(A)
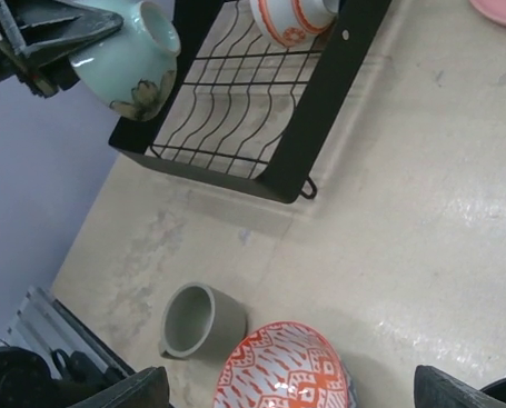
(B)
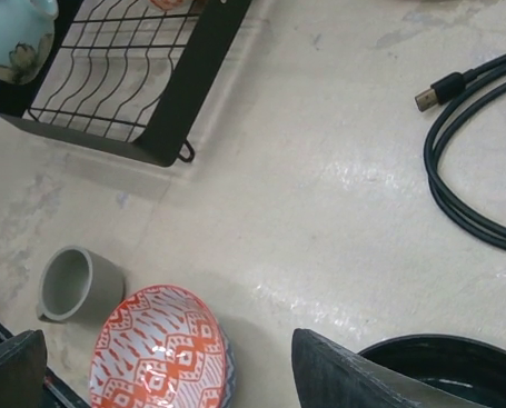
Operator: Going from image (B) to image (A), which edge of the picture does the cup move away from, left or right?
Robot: Left.
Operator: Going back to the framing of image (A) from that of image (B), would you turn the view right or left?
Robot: Left.
